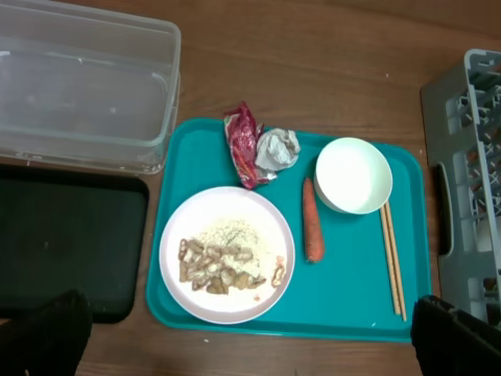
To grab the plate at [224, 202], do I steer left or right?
Left.
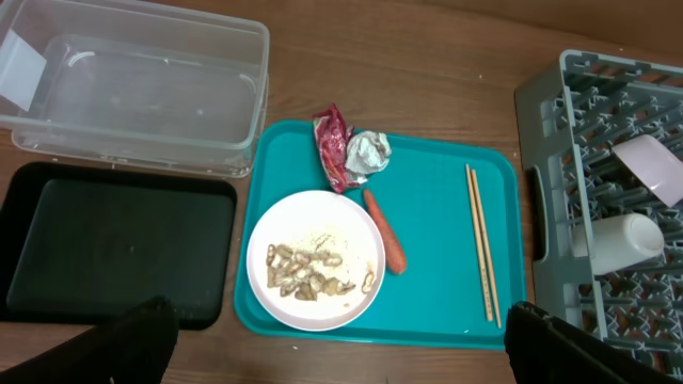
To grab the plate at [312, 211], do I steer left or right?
Left.
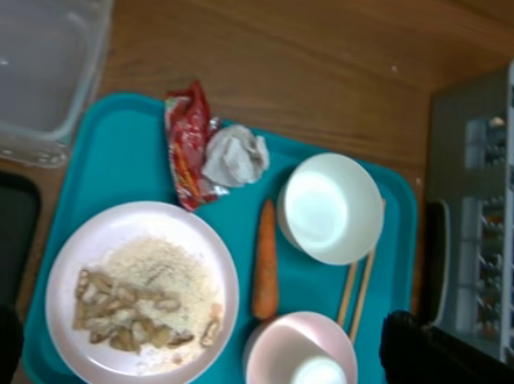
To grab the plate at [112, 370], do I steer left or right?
Left.
